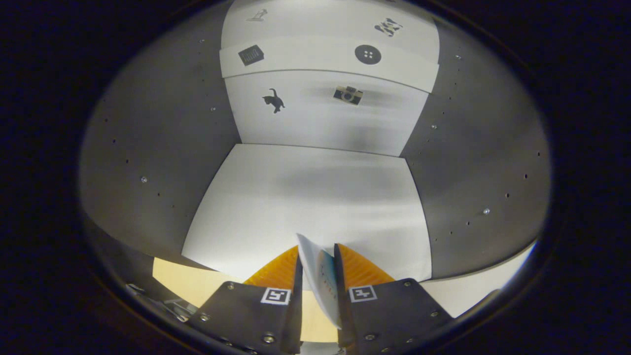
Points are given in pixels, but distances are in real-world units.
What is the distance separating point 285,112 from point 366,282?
11.14 inches

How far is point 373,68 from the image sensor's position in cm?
16.9

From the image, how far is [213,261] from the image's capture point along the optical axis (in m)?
0.14

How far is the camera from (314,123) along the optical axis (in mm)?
265

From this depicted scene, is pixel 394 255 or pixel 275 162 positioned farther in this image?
pixel 275 162

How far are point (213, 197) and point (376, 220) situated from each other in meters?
0.23

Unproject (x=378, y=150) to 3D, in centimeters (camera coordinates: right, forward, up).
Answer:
(11.8, 30.1, 7.7)

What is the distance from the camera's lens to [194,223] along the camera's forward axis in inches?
6.67

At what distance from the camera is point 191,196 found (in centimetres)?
17.3

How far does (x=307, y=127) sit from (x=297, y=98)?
0.216ft

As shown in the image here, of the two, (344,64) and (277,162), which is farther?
(277,162)

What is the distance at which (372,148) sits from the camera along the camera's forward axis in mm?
298

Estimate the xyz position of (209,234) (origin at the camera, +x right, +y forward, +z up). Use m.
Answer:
(-0.141, 0.163, -0.075)

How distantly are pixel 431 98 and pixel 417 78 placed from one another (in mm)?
44

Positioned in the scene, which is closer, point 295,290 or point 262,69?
point 295,290

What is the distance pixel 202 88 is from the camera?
140 millimetres

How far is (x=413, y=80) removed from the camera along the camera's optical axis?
16.9 centimetres
